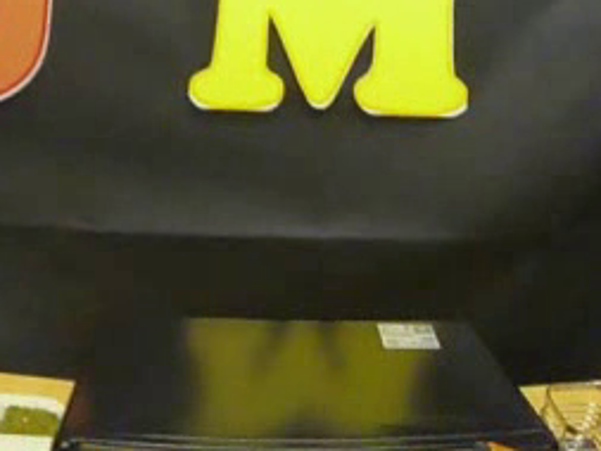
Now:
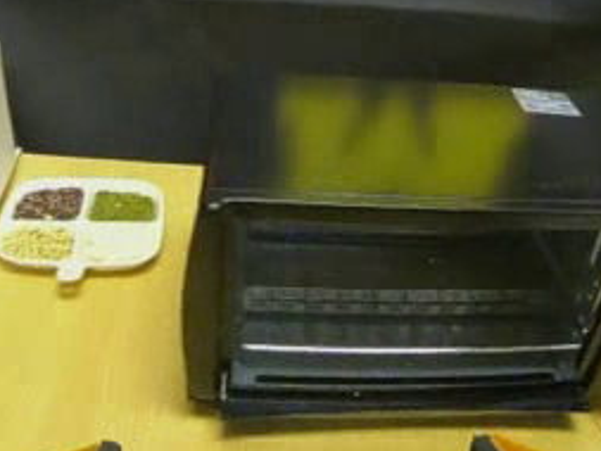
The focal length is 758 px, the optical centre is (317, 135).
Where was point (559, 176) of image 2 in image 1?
[398, 416]
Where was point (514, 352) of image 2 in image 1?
out of view
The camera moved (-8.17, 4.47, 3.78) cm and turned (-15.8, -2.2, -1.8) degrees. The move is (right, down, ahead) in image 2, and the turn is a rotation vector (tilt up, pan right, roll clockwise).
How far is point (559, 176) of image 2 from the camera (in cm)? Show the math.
Same point in image 1: (398, 416)
Lens distortion: too large to triangulate
Estimated depth ~ 43.9 cm
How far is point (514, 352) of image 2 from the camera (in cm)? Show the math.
Same point in image 1: out of view, so can't triangulate
Estimated depth ~ 46.0 cm
